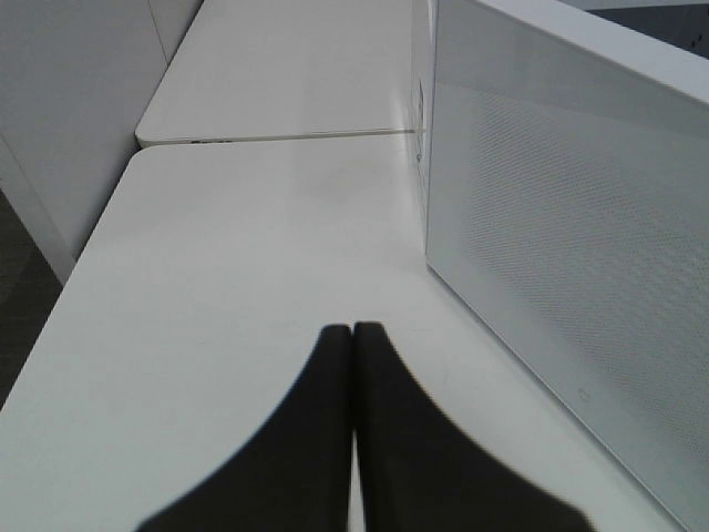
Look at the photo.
Camera distance of pixel column 86, row 42 (centimetres)? Roughly is fine. Digits only.
Answer: 60
Which of pixel column 432, row 306 and pixel column 641, row 217 is at the greater distance from the camera?
Answer: pixel column 432, row 306
How much distance separates the camera from pixel column 383, row 385 (centimetres)? Roughly is fine. Digits only.
Answer: 9
